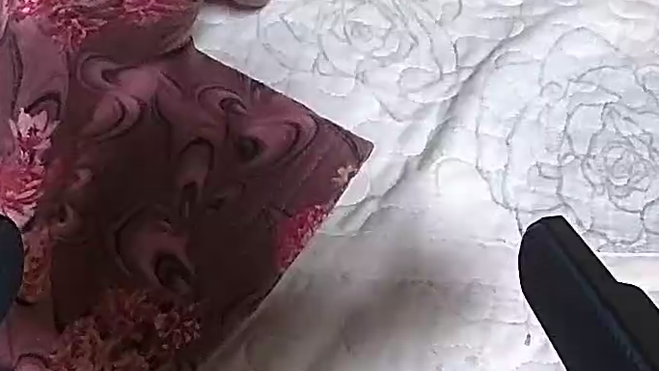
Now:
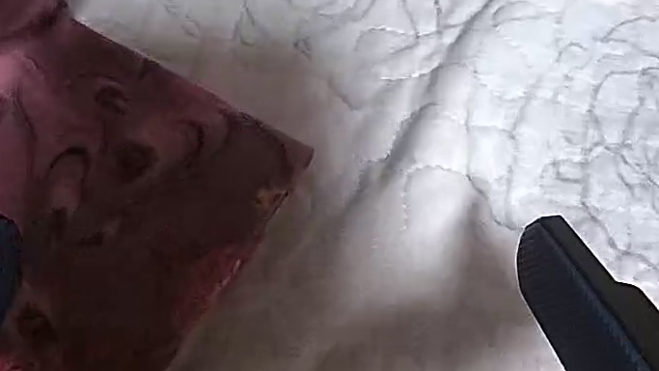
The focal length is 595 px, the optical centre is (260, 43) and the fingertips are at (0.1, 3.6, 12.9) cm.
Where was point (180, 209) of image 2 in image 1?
[280, 183]
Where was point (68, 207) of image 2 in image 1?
[197, 181]
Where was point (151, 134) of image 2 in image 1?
[261, 130]
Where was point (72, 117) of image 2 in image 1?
[202, 117]
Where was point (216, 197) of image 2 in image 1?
[307, 175]
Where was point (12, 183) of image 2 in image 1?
[150, 163]
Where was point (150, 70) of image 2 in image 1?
[257, 86]
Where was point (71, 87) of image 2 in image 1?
[200, 96]
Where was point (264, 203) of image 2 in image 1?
[343, 178]
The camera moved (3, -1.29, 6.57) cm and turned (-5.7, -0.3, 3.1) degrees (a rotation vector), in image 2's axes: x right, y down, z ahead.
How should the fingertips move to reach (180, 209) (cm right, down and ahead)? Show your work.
In image 1: (280, 183)
Lens distortion: small
Without the rotation = (280, 183) rotated by (5.7, 0.3, -3.1) degrees = (289, 120)
Disparity in x = 289 - 180 = 109 px
Pixels from centre = 289 - 260 = 29 px
Depth = (focal length * move right - pixels from centre * move ahead) / disparity = (595 * 3 - 29 * 6.57) / 109 = (1785 - 190.53) / 109 = 1594.47 / 109 = 14.6 cm
Right of the camera = (x - centre x) * depth / focal length = (180 - 260) * 14.6 / 595 = -2.0 cm
Down from the camera = (y - centre y) * depth / focal length = (209 - 43) * 14.6 / 595 = 4.1 cm
From the fingertips = (right, down, depth) - fingertips = (-2.0, 4.1, 14.6) - (0.1, 3.6, 12.9) = (-2.1, 0.5, 1.7) cm
Between the fingers? maybe
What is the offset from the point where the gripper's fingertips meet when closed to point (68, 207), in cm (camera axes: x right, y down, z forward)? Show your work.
In image 1: (197, 181)
Lens distortion: too large to triangulate
Depth by eye: about 13.7 cm
Right of the camera: about -4.7 cm
Down from the camera: about 4.0 cm
From the fingertips = (right, down, depth) - fingertips = (-4.7, 4.0, 13.7) - (0.1, 3.6, 12.9) = (-4.8, 0.4, 0.8) cm
Between the fingers? maybe
